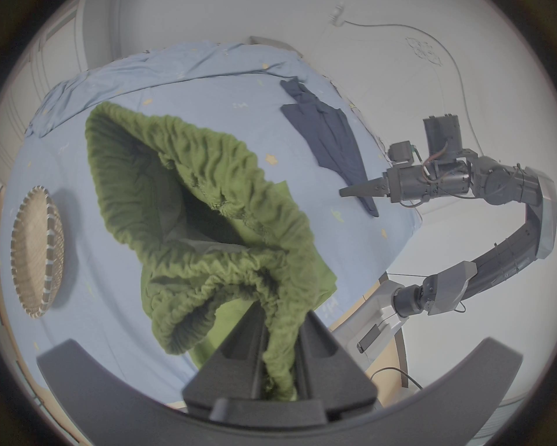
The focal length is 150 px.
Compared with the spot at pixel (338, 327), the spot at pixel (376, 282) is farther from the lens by 9.0 cm.
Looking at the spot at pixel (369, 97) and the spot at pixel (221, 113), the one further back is the spot at pixel (369, 97).
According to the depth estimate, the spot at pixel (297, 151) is 42.6 cm from the camera.
